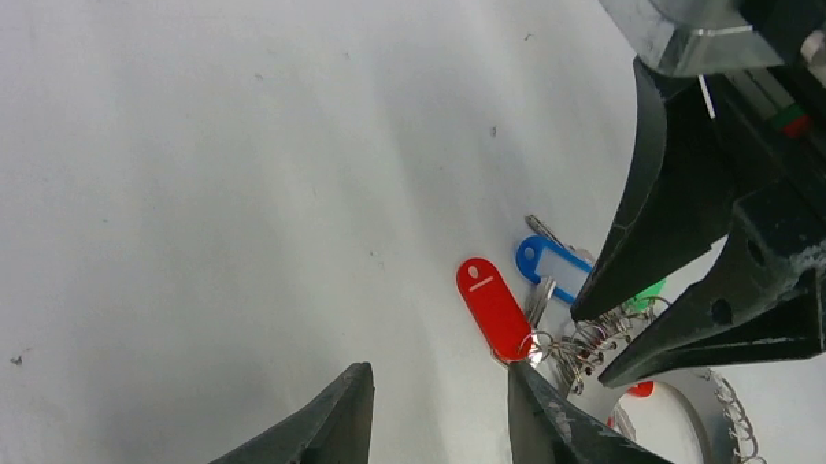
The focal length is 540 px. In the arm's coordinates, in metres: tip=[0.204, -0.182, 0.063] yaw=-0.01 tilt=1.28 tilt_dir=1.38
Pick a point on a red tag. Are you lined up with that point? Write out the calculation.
Red tag: at (503, 325)
Going straight down, the gripper lands at: (359, 402)
Error right in the picture ≈ 0.063 m
Error up in the picture ≈ 0.038 m
Picture right, in the arm's axes = (cos(yaw), sin(yaw)) = (cos(-0.01), sin(-0.01)) = (1.000, -0.010)
Picture up, in the arm's axes = (-sin(yaw), cos(yaw)) = (0.010, 1.000)
Move = error right · picture right + error up · picture up = 0.063 · (1.000, -0.010) + 0.038 · (0.010, 1.000) = (0.063, 0.037) m
New position = tip + move = (0.204, -0.182) + (0.063, 0.037) = (0.267, -0.145) m
Distance to move = √(0.063² + 0.037²) = 0.073 m
Lined up (within 0.02 m)? 0.073 ≥ 0.02, so no
